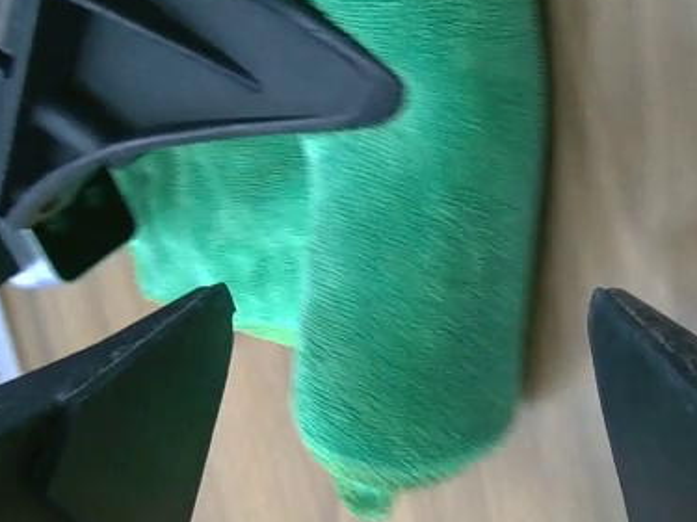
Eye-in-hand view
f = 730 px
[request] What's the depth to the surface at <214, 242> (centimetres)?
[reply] 26.7cm
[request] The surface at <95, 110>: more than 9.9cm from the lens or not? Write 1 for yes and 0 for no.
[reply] 1
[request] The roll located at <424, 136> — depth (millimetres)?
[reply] 157mm
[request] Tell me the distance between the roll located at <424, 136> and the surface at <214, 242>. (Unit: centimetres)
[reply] 12.9cm
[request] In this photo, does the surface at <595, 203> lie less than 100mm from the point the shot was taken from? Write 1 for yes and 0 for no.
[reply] 0
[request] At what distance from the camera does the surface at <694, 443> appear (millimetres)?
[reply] 87mm
